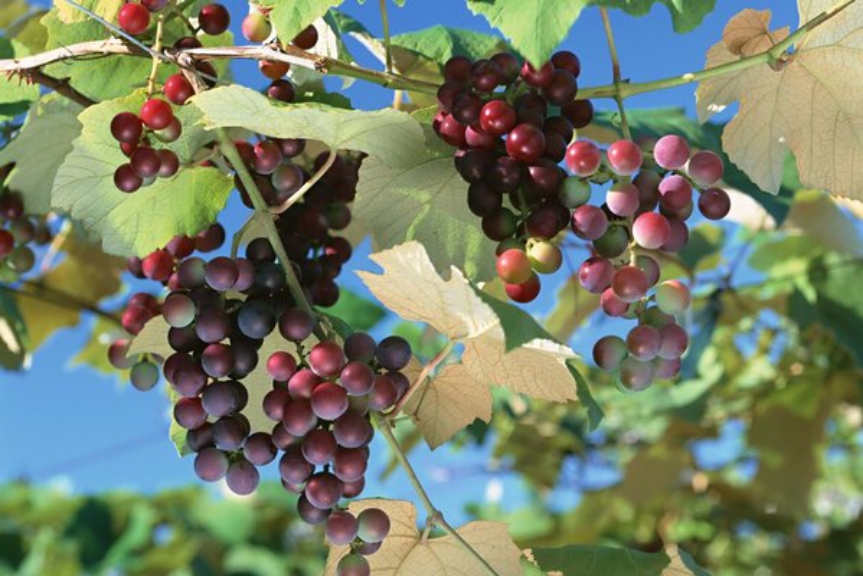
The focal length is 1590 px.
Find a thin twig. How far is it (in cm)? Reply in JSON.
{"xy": [615, 74], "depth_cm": 91.2}
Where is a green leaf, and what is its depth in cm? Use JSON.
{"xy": [316, 124], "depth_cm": 86.4}
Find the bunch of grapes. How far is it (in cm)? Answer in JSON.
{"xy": [640, 245], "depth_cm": 85.1}
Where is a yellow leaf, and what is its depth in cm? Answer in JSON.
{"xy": [470, 331], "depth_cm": 82.4}
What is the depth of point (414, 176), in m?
0.933
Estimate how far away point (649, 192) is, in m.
0.879
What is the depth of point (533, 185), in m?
0.869
